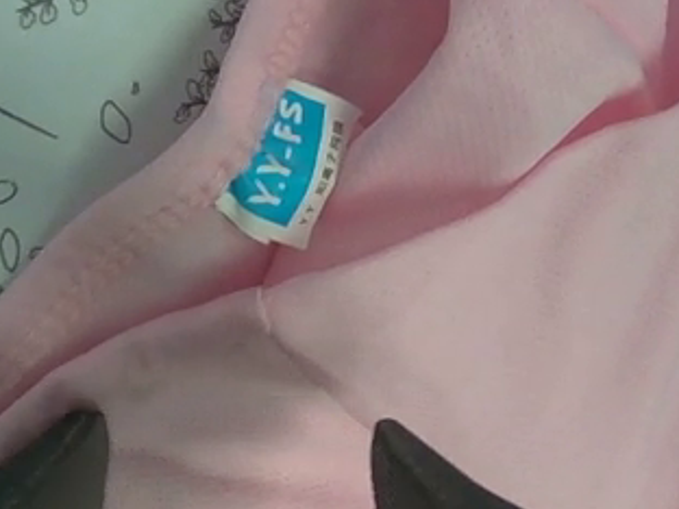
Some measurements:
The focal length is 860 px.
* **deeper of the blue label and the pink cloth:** The pink cloth
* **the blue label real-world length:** 2.5 cm
